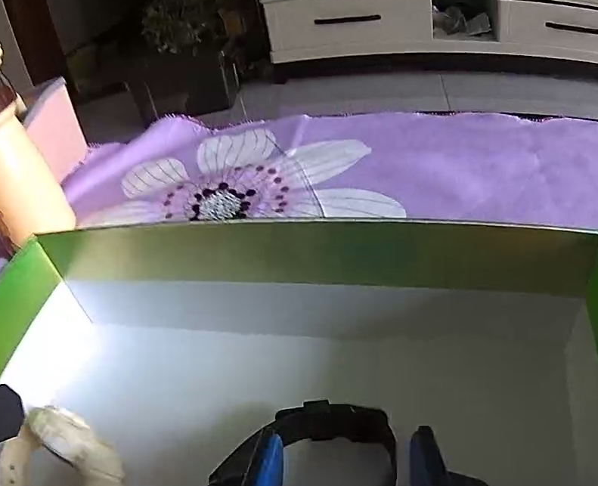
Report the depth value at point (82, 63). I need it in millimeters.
roughly 2651 millimeters
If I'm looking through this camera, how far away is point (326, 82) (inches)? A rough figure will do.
roughly 68 inches
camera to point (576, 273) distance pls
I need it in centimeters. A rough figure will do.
roughly 16 centimeters
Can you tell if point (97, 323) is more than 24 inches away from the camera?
no
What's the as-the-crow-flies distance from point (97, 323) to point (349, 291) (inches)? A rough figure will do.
roughly 6 inches
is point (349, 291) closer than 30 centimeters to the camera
yes
